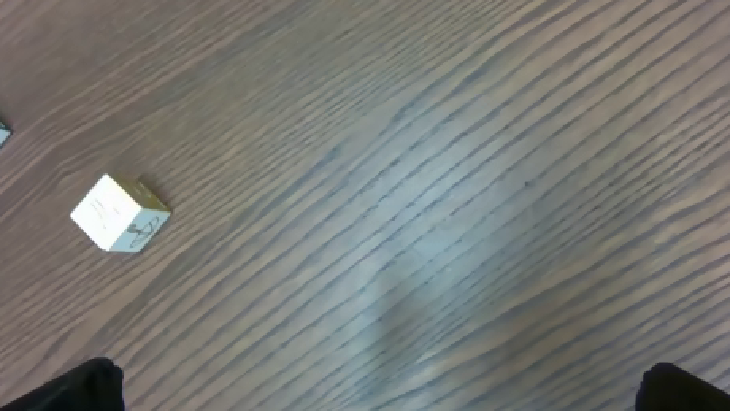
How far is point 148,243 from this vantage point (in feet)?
0.991

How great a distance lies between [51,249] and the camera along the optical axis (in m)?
0.315

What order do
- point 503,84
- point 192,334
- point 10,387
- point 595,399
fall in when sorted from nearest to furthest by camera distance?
1. point 595,399
2. point 503,84
3. point 192,334
4. point 10,387

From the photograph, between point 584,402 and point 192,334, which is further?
point 192,334

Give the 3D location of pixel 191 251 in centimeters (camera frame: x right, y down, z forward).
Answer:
(-9.7, 2.6, 29.6)

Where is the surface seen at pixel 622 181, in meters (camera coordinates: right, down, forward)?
(0.129, -0.012, 0.250)

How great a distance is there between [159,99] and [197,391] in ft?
0.555

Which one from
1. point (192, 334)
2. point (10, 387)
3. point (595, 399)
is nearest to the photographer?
point (595, 399)

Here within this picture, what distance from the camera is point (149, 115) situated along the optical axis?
12.27 inches

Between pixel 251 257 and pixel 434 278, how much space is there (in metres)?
0.101

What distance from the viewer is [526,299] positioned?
0.254m

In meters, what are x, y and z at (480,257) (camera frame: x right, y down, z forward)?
(0.059, 0.027, 0.261)

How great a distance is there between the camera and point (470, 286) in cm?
26.1

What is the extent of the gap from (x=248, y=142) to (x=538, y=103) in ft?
0.528

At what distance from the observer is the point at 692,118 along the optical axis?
0.808 feet

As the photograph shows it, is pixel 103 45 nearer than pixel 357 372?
No

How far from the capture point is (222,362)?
0.284m

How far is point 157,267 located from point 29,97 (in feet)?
0.467

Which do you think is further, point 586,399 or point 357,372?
point 357,372

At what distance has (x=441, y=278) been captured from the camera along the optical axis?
0.264 m

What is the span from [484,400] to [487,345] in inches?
1.07

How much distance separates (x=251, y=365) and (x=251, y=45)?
0.594 feet

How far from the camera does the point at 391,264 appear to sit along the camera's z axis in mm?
271
